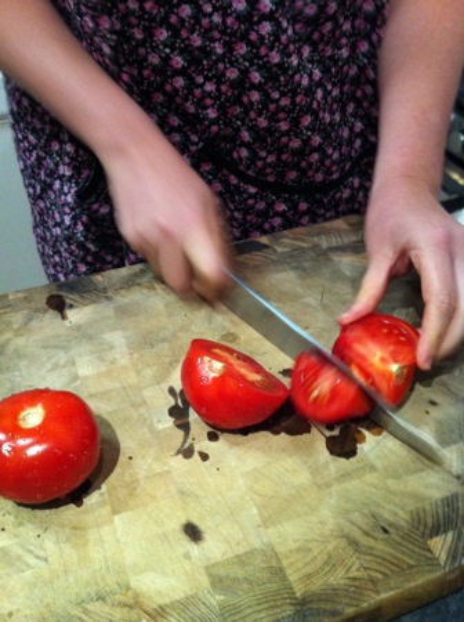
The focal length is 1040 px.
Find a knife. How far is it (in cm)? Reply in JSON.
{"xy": [307, 342], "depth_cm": 65.4}
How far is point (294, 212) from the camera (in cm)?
78.9
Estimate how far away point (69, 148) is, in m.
0.725
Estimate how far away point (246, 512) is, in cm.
62.1
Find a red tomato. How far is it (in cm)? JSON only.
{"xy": [228, 386], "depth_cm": 64.5}
